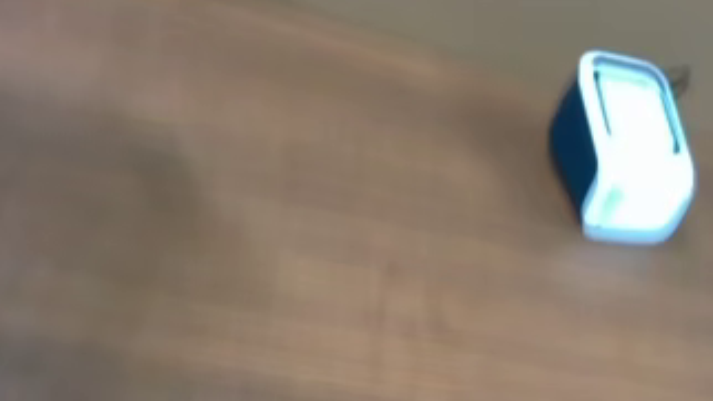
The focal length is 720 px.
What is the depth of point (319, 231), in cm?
45.0
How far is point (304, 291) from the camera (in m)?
0.410
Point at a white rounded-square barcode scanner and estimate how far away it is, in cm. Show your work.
Location: (621, 153)
Edges: (590, 51), (648, 242)
Span in the image = √((648 - 590)² + (242 - 51)²) = 200 px
Physical span ≈ 15.6 cm
Depth = focal length · physical span / span in the image = 720 · 15.6 / 200 = 56.2 cm
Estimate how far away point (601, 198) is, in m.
0.527
